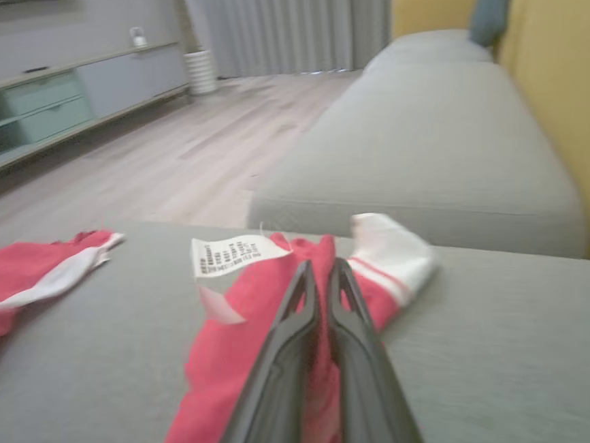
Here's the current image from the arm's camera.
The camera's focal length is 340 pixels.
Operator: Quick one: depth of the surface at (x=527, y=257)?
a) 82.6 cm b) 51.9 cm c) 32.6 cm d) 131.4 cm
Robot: c) 32.6 cm
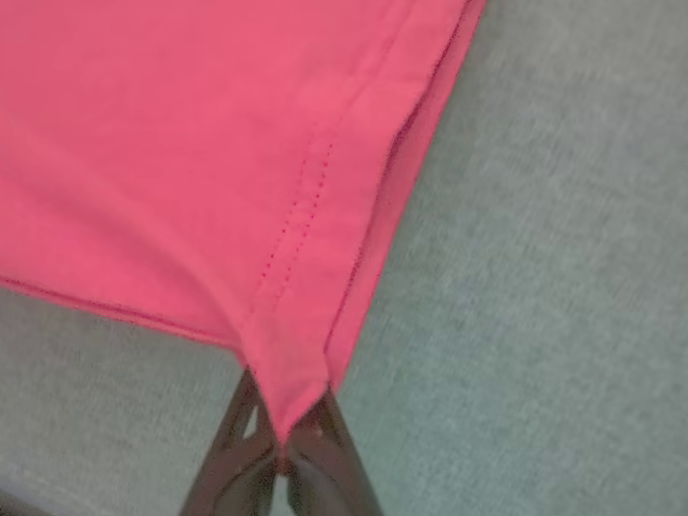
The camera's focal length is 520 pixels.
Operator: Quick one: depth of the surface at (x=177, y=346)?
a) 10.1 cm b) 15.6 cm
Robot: b) 15.6 cm
